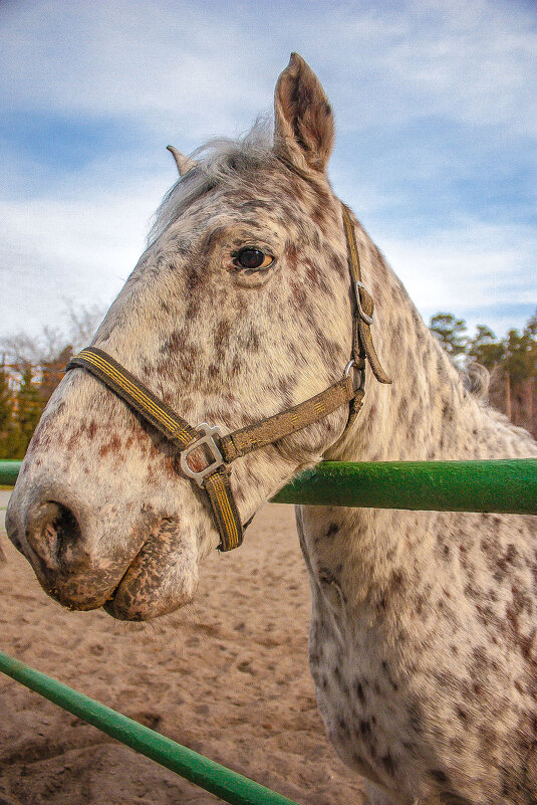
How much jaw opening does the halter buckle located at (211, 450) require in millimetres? 38
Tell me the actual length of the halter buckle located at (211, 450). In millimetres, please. 55
